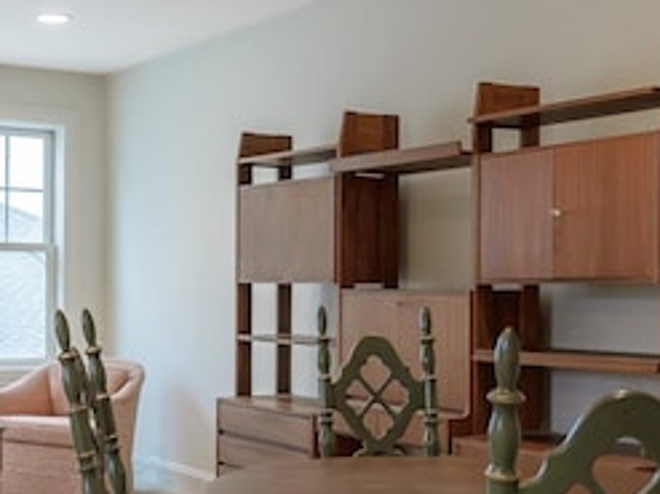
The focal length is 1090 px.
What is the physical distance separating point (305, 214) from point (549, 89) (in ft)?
3.99

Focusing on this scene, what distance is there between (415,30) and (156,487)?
2.99 m

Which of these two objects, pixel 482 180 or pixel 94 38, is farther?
pixel 94 38

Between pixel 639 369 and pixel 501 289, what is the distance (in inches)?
33.2

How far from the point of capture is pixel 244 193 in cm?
539

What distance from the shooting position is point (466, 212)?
182 inches

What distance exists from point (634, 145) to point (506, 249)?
599 millimetres

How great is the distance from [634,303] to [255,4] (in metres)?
2.41

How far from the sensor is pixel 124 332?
6847 mm

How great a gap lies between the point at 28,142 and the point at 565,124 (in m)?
3.89

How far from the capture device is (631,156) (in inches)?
140

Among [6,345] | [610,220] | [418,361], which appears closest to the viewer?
[610,220]

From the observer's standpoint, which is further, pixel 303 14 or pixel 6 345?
pixel 6 345

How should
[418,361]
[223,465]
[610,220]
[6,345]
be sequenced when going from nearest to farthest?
[610,220] → [418,361] → [223,465] → [6,345]

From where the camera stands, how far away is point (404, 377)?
3.08 m

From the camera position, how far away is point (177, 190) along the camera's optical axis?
6316 millimetres

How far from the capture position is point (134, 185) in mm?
6743

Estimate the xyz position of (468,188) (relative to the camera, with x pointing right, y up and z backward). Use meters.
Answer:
(0.54, 0.23, -4.60)

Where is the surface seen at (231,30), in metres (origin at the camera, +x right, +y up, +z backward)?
(-0.54, 1.16, -5.90)

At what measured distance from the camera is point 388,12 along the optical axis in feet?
16.3

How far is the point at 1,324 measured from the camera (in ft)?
22.1

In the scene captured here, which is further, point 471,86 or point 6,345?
point 6,345

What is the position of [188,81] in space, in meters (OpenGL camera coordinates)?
(-0.81, 0.95, -6.26)
